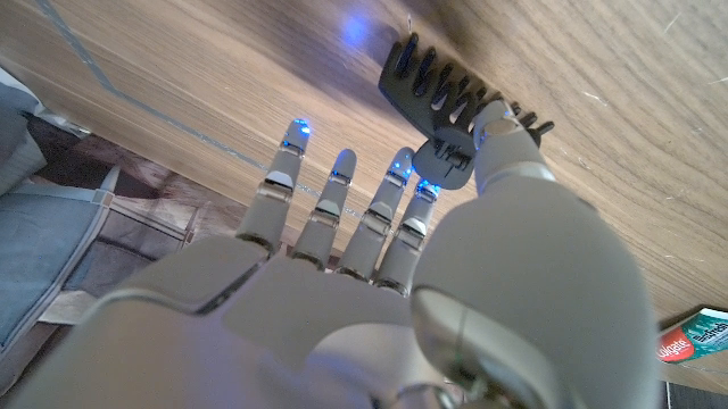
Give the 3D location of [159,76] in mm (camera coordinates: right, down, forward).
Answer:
(-211, -129, 258)

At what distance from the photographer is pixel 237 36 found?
183 millimetres

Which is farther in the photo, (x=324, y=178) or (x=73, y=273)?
(x=73, y=273)

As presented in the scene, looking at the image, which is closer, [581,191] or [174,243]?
[581,191]

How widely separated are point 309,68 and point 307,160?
123 millimetres

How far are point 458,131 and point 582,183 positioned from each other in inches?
4.94

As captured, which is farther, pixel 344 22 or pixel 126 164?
pixel 126 164

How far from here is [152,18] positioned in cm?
19.5

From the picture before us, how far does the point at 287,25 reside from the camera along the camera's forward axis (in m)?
0.16

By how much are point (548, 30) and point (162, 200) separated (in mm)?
651

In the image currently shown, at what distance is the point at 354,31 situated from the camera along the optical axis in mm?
150

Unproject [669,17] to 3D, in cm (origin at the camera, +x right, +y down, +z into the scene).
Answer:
(12.1, -7.3, 10.3)

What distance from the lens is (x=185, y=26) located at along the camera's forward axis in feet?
0.63

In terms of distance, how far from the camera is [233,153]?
35.6 centimetres

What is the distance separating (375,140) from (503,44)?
0.381 feet

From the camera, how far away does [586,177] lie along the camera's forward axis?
18.3 centimetres

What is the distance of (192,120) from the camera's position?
1.023ft

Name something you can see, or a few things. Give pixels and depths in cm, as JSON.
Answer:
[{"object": "clip", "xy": [456, 92], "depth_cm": 14.3}]
